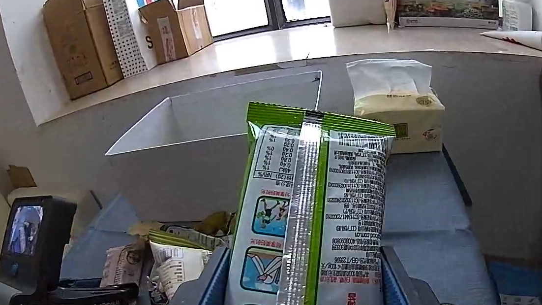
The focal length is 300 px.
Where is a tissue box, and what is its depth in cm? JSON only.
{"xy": [414, 116], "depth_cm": 40.4}
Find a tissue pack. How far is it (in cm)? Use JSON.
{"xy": [392, 91], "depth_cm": 43.1}
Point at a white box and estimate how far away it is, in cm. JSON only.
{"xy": [179, 165], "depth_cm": 34.0}
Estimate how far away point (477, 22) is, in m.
0.653
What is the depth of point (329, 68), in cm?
51.9
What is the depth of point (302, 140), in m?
0.139
